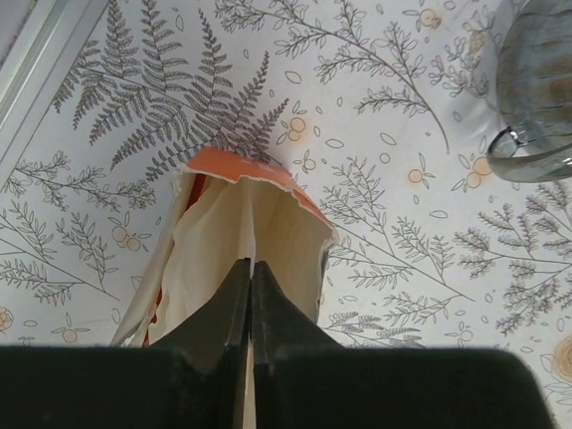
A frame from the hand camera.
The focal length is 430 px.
Compute the depth of the surface at [229, 65] in camera coordinates. [cm]
23.9 centimeters
Who's farther from the camera here, the surface at [542, 336] or the surface at [84, 156]?
the surface at [542, 336]
how far away is the surface at [415, 238] from the camera in this shot
[cm]
27.4 centimeters
